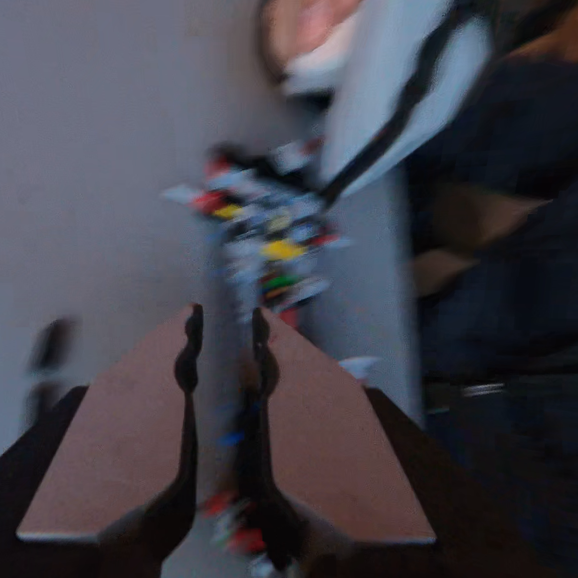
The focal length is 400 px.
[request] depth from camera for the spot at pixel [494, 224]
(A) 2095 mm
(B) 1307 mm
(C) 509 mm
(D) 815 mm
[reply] C
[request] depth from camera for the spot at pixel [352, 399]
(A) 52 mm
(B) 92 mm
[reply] B
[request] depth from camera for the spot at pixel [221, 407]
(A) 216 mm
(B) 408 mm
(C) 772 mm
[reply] A
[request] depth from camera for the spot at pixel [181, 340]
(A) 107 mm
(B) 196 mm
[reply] A
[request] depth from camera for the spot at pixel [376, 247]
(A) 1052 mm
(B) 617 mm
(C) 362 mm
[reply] C
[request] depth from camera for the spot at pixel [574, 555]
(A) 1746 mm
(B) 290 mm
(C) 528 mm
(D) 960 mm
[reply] B
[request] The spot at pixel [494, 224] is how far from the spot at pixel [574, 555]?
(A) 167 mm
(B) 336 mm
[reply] B
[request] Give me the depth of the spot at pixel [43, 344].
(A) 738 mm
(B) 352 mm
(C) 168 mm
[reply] C
